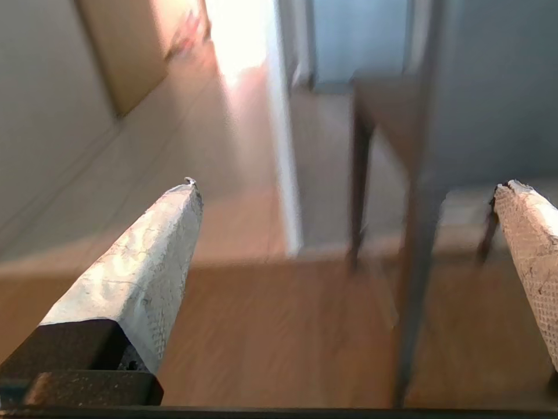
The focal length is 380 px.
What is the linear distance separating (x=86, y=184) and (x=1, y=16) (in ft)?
2.073

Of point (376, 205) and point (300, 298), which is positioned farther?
point (376, 205)

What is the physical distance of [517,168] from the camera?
430 millimetres

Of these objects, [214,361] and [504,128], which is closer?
[504,128]

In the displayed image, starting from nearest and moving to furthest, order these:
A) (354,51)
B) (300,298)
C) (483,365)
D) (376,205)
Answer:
(483,365)
(300,298)
(376,205)
(354,51)

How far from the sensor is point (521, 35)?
1.123ft

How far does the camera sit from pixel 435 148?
41.2 cm

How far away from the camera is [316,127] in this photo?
6.528 ft

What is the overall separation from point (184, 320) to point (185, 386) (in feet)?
0.610

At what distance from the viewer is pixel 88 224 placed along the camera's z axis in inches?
55.56

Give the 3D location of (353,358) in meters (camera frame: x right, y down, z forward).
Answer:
(0.174, 0.346, 0.860)

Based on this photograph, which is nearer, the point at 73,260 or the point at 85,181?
the point at 73,260

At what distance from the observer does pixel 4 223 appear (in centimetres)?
134.2

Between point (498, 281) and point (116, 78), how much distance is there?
2.256m

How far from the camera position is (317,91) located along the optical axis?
8.053 feet

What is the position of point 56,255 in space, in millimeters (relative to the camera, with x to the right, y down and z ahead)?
(-705, 146, 1273)

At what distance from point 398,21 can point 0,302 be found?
2316 millimetres

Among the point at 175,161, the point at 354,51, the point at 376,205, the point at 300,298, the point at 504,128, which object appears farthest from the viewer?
the point at 354,51

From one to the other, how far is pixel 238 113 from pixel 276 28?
1.520 meters

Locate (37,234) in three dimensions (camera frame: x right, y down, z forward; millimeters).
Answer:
(-828, 86, 1383)

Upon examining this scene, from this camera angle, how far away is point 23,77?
1455 mm

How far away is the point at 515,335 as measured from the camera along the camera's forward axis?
0.844 m

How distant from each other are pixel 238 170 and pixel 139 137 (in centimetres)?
71.0
